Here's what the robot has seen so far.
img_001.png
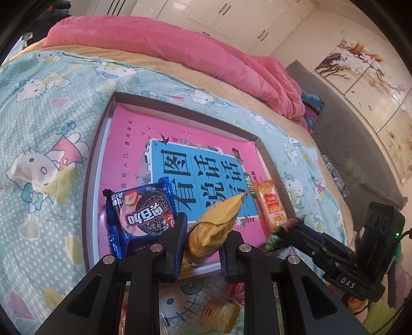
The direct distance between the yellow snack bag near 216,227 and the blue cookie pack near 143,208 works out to 7.2 centimetres.
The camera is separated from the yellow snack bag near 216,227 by 8.0 centimetres.
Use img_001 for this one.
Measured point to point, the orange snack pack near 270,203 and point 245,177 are 6.4 centimetres apart.
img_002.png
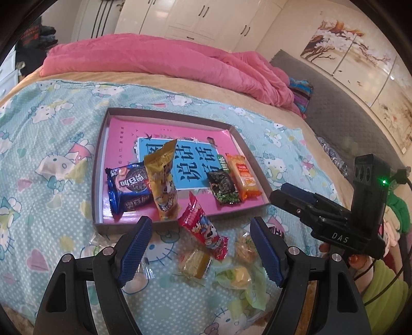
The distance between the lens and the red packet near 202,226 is 16.6 centimetres.
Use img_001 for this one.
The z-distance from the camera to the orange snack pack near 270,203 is 23.3 centimetres.
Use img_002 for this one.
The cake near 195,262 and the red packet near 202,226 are 5.0 centimetres apart.
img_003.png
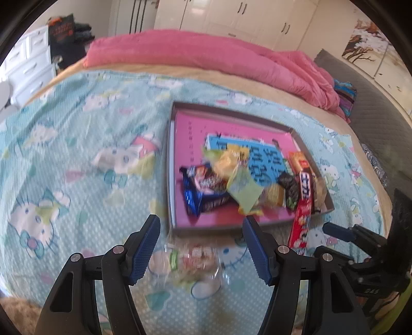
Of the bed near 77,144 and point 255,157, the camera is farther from point 255,157.
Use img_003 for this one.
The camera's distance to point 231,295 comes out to 14.8 centimetres.
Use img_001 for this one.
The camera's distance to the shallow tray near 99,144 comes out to 14.3 centimetres.
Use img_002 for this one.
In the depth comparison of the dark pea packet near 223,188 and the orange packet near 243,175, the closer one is the dark pea packet.
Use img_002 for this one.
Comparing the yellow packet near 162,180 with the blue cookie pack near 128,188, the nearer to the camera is the yellow packet.
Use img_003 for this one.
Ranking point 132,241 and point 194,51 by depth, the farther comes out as point 194,51.
